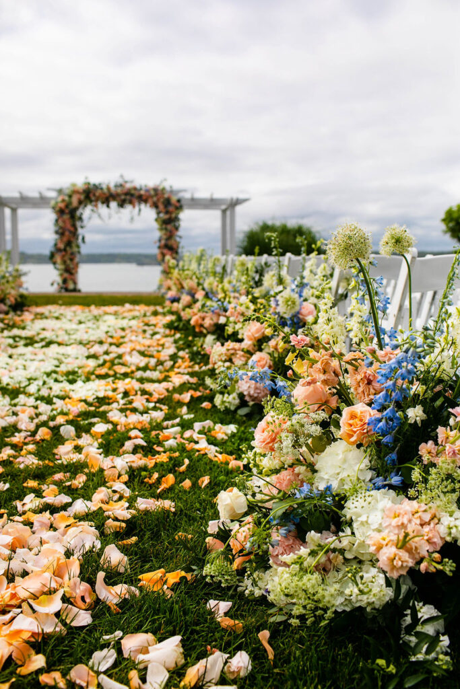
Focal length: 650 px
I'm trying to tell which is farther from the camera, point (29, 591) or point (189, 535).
point (189, 535)

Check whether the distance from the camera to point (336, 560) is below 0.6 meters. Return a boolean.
false

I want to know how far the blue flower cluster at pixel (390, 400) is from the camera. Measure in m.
1.28 meters

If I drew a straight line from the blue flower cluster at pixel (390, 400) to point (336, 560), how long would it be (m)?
0.35 meters

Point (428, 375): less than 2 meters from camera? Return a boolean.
true

